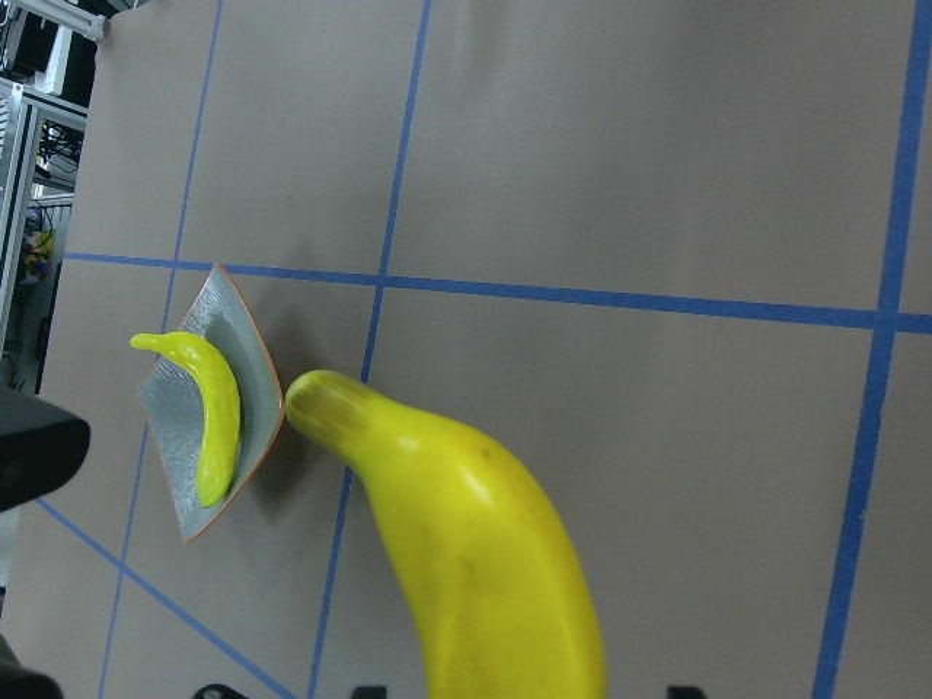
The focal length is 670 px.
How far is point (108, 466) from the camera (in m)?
0.932
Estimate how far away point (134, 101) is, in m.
1.013
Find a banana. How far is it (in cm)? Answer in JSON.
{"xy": [476, 542], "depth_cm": 18.5}
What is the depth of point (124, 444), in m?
0.910
